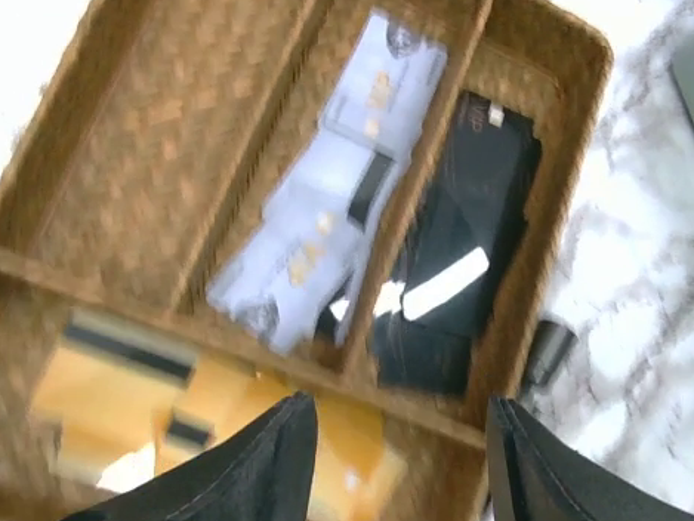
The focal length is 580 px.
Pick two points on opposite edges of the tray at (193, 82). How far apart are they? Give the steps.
Actual size ≈ 25.2 cm
Opposite edges: (2, 178), (532, 333)
Size in the image = √((532 - 2)² + (333 - 178)²) = 552 px
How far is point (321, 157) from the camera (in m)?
0.340
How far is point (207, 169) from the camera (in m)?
0.323
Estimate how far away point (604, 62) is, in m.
0.338
